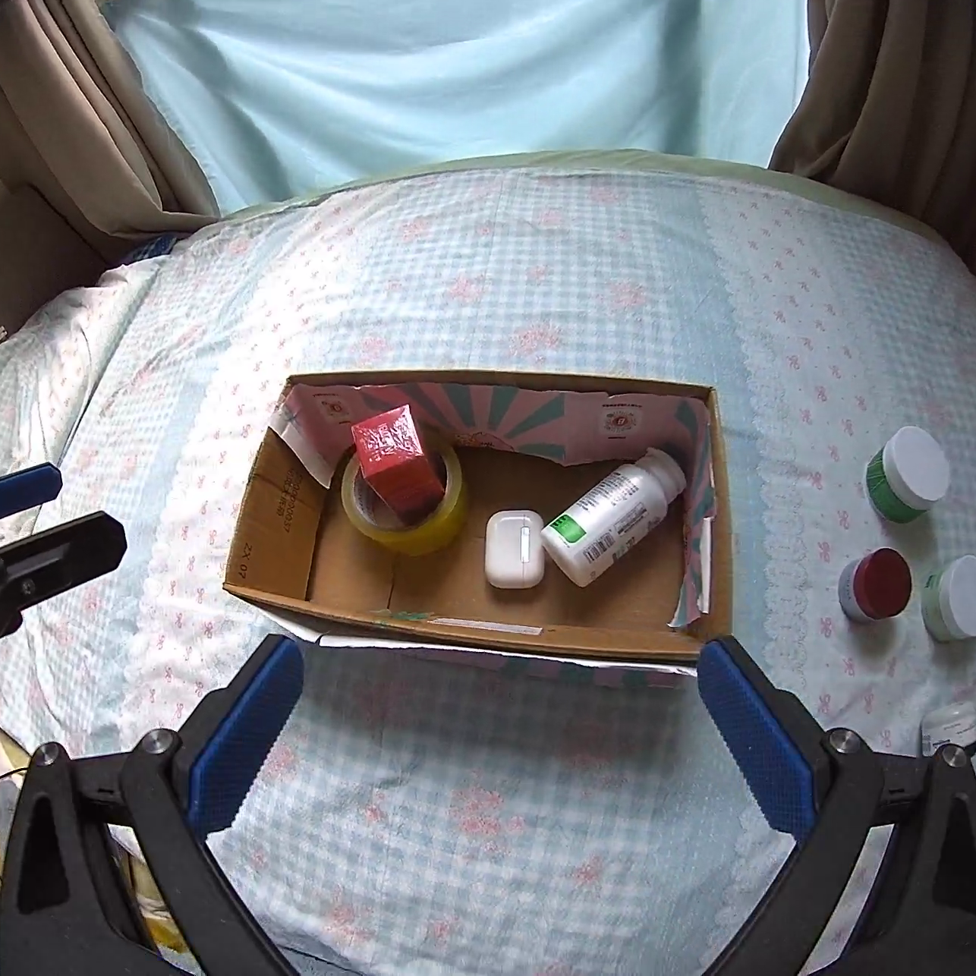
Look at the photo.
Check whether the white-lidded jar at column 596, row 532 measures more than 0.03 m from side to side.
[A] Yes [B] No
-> [A] Yes
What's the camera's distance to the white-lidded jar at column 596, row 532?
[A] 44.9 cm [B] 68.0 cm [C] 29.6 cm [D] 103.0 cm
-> [C] 29.6 cm
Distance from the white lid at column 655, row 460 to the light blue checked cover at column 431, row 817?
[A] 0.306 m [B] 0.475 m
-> [A] 0.306 m
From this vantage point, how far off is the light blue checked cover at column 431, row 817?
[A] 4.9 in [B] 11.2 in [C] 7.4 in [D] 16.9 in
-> [B] 11.2 in
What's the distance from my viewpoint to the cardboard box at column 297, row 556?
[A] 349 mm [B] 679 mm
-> [A] 349 mm
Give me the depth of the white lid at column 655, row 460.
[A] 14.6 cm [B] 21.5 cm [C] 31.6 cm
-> [C] 31.6 cm
